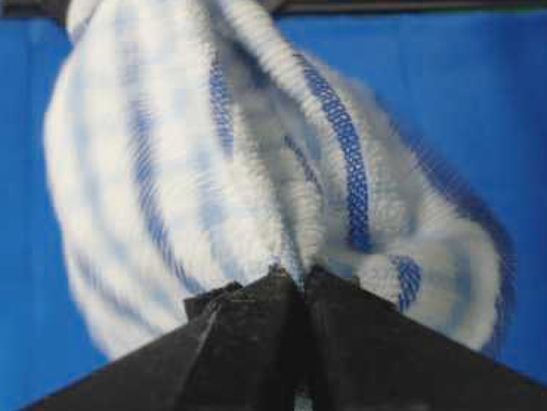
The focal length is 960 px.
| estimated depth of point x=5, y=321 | 0.587 m |
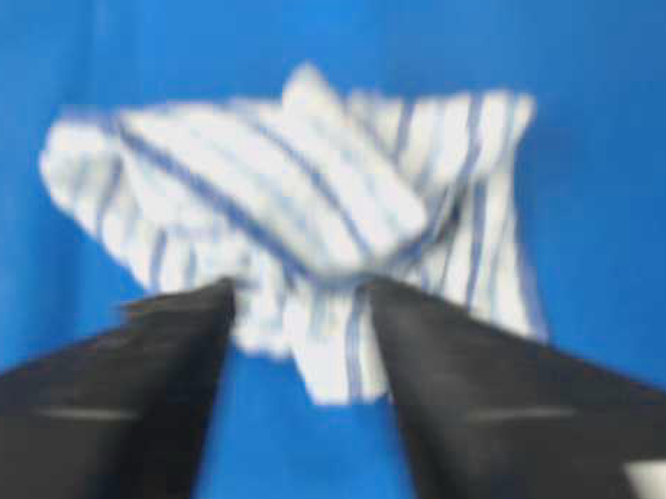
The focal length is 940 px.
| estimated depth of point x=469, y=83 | 0.401 m |
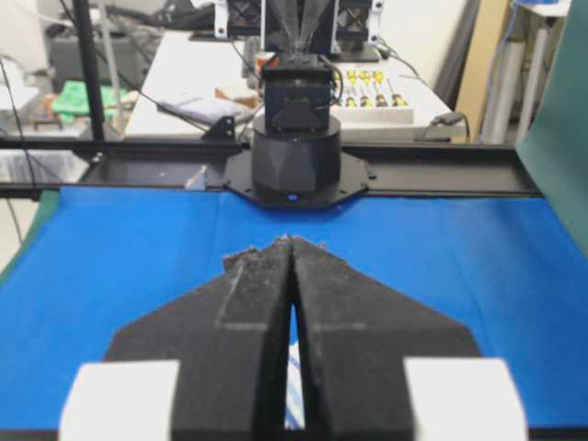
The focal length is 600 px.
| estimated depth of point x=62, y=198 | 0.747 m |
